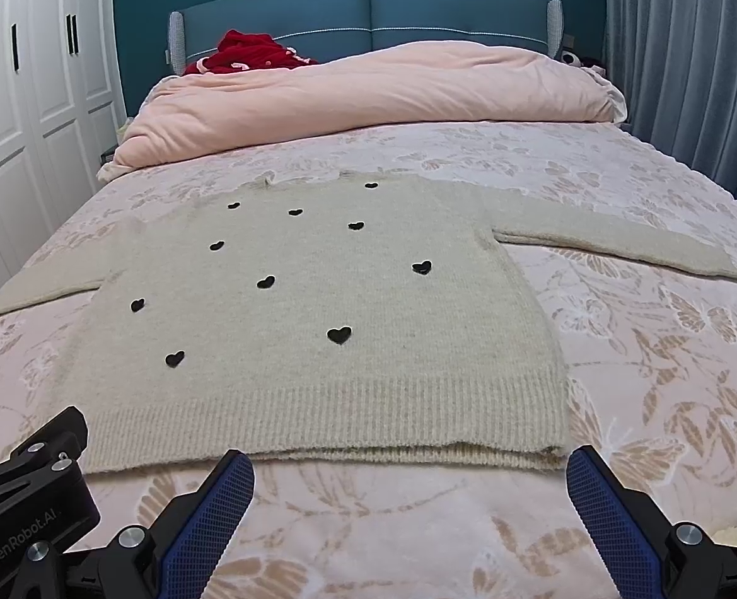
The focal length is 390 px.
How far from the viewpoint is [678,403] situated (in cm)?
24.7

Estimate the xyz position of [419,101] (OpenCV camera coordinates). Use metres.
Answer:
(0.132, -0.579, 1.031)

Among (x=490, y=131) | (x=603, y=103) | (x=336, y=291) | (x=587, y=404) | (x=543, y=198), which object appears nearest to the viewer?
(x=587, y=404)

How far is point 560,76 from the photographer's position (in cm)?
120.9

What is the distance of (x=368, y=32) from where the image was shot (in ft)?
5.11

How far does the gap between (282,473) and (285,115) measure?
94.8cm

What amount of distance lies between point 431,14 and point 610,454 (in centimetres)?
198.2

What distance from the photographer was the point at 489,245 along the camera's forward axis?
1.420ft

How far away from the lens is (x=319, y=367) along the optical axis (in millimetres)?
303

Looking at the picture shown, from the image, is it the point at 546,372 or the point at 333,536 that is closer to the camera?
the point at 333,536

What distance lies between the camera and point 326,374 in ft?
0.97

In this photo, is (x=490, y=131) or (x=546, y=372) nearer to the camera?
(x=546, y=372)

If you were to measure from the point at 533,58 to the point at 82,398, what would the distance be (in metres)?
1.73

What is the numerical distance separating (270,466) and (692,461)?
0.32 meters

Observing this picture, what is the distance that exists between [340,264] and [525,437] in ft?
0.88

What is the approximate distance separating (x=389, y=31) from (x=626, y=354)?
1.84 m

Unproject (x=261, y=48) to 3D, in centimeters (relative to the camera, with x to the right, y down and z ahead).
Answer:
(-42.0, -94.2, 120.9)

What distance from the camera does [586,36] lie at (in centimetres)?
168.6

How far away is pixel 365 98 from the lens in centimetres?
99.0

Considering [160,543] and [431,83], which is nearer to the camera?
[160,543]

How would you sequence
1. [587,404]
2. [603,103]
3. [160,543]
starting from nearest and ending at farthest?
[160,543] < [587,404] < [603,103]

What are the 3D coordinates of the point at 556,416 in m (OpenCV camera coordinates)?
(0.129, 0.079, 0.239)

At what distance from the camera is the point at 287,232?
50.4 cm
